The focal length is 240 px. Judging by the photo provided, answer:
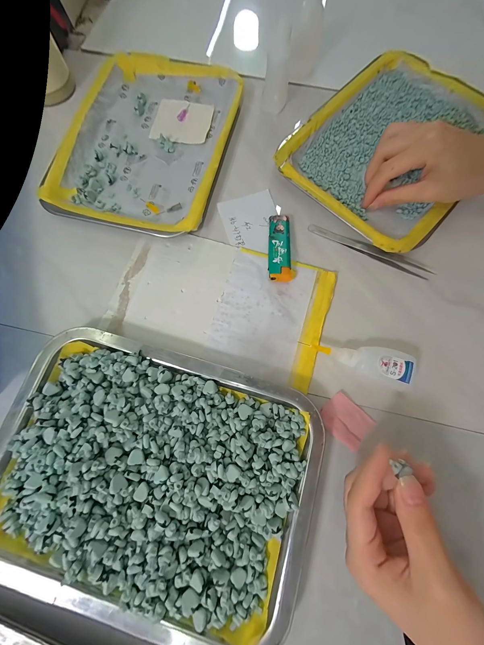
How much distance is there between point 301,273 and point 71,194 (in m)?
0.282

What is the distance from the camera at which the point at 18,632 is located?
0.567 feet

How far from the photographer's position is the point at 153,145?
1.006 feet

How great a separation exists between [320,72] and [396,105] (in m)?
0.448

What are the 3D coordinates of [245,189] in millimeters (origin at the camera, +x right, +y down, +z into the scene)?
(4, -160, 293)

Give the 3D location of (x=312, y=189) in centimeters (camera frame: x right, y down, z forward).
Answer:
(7.6, -14.4, 26.4)

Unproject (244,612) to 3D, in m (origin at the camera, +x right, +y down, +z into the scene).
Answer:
(0.002, 0.210, 0.177)

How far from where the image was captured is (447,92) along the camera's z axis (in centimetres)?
31.3

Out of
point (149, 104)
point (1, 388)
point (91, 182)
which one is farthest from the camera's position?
point (149, 104)

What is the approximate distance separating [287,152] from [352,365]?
0.245m

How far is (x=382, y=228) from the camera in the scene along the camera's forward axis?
0.901 ft

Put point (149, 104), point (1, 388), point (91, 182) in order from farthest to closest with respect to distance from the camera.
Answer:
1. point (149, 104)
2. point (91, 182)
3. point (1, 388)

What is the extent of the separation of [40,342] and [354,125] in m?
0.438

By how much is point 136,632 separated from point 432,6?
0.926 m

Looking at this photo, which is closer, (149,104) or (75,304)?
(75,304)

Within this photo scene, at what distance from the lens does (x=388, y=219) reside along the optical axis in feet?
0.909

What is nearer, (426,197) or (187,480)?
(187,480)

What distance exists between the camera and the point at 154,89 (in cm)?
33.0

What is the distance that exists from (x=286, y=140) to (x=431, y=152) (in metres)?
0.147

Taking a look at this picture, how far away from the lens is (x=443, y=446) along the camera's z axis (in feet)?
0.726

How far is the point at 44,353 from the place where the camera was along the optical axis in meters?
0.222

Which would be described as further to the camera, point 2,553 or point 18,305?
point 18,305

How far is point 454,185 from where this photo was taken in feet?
0.732
